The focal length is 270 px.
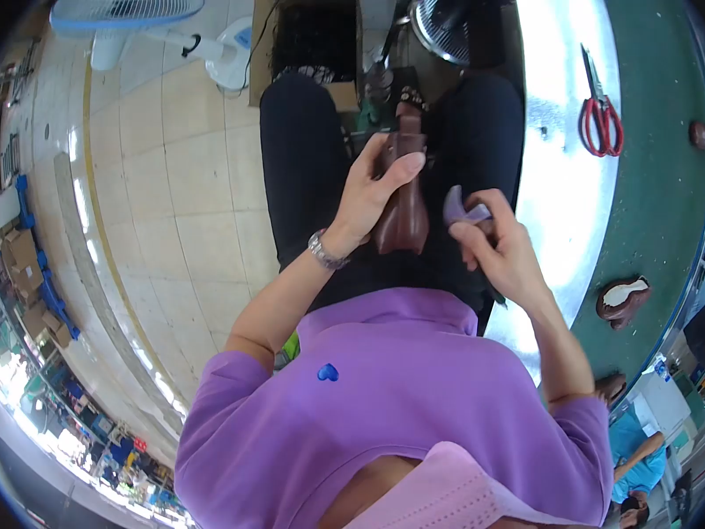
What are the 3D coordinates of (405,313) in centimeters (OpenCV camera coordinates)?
(6.8, 6.3, 33.9)

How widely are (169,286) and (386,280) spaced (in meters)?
1.603

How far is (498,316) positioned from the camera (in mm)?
447

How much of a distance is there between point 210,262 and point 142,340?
4.215 ft

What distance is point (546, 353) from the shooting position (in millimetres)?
255

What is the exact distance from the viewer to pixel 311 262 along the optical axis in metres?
0.324

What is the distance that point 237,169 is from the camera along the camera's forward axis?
1084 mm

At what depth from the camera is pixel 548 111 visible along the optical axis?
27.4cm

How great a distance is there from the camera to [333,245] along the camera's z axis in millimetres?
293

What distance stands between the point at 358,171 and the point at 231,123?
1011 mm

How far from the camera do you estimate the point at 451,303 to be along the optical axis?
1.219 ft

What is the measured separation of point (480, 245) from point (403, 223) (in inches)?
3.26

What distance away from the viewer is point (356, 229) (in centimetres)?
28.3

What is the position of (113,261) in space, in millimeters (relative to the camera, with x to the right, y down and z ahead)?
(-1734, -31, 1386)

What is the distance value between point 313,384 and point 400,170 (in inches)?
7.87

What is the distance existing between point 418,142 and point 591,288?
520mm

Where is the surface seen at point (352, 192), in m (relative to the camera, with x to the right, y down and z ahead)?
(0.000, -0.076, 0.282)

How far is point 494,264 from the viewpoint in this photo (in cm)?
23.8
